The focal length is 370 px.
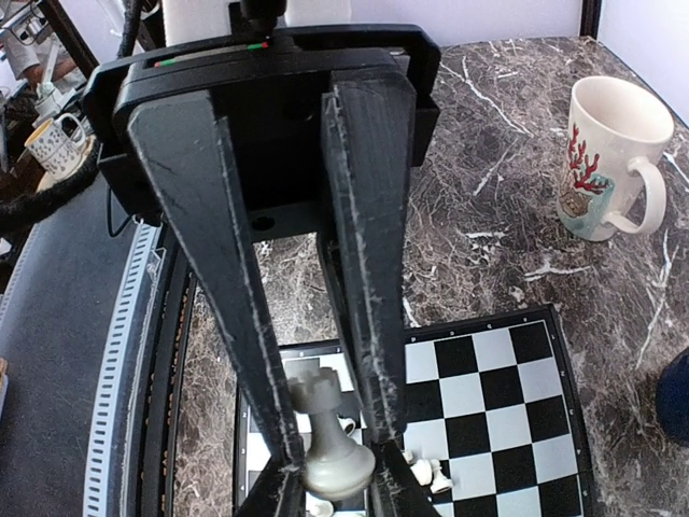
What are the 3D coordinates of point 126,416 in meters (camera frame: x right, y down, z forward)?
(-0.220, 0.166, 0.324)

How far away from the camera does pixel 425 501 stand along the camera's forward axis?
2.35 inches

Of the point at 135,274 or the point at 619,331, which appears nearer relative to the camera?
the point at 619,331

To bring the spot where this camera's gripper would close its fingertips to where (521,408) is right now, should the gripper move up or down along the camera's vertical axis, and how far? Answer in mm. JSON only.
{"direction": "down", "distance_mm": 59}

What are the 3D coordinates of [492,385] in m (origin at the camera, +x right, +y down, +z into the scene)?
(0.120, 0.096, 0.253)

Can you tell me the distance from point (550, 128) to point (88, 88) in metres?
0.491

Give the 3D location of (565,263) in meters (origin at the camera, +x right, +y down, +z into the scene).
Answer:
(0.220, 0.004, 0.305)

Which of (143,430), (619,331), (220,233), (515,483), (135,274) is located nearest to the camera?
(220,233)

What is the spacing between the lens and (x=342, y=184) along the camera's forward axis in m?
0.070

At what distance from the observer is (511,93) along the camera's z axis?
1.498ft

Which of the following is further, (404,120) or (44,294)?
(44,294)

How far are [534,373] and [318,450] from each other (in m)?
0.236

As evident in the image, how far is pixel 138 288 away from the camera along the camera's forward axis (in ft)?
1.376

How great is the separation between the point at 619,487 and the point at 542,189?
0.304 m

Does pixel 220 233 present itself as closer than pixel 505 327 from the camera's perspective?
Yes

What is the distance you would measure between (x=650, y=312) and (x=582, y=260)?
0.087 m

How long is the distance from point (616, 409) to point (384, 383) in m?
0.286

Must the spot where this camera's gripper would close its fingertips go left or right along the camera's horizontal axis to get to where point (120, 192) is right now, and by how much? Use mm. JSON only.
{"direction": "left", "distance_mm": 63}

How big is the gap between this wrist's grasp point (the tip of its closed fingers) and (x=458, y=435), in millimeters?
188

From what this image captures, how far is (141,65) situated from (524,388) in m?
0.295

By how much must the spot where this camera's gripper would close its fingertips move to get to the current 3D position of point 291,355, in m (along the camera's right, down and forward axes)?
(-0.038, 0.031, 0.216)

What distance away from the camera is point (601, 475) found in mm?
200

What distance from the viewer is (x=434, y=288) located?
1.079 feet

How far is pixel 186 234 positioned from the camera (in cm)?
6.4

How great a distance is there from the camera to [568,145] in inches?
10.45

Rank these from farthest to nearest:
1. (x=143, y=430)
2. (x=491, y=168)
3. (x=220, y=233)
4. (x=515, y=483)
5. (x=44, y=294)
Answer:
(x=44, y=294) → (x=491, y=168) → (x=143, y=430) → (x=515, y=483) → (x=220, y=233)

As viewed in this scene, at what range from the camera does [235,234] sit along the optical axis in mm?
66
